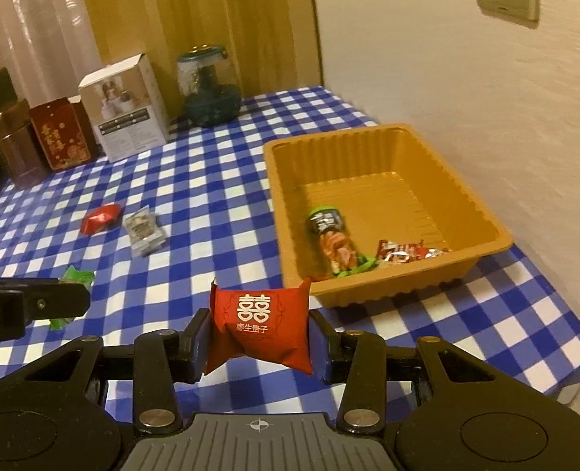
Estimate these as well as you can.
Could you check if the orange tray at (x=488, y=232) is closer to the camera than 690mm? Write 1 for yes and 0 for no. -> 1
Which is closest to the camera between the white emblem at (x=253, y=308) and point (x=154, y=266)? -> the white emblem at (x=253, y=308)
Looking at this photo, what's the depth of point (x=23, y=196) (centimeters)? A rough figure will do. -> Estimated at 60cm.
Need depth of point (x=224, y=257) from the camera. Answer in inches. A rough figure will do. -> Looks like 16in.
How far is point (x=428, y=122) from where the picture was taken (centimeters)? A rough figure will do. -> 47cm, roughly.
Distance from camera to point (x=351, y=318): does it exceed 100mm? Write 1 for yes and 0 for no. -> 1
